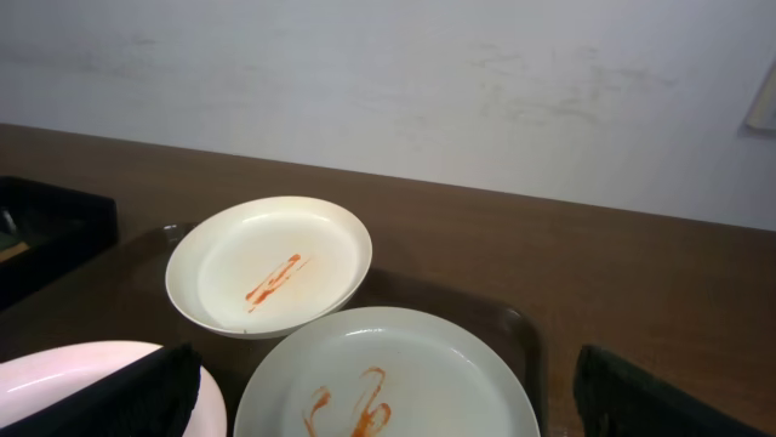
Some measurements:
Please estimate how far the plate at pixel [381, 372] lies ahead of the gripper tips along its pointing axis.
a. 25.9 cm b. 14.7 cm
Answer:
b
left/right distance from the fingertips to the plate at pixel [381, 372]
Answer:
left: 0.3 cm
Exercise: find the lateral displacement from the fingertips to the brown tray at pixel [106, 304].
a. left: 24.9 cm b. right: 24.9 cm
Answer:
a
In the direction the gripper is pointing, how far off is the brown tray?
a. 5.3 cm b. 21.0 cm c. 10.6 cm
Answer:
b
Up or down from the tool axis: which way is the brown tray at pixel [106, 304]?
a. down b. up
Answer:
a
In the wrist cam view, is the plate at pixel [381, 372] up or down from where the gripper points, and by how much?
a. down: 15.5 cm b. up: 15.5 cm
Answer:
a
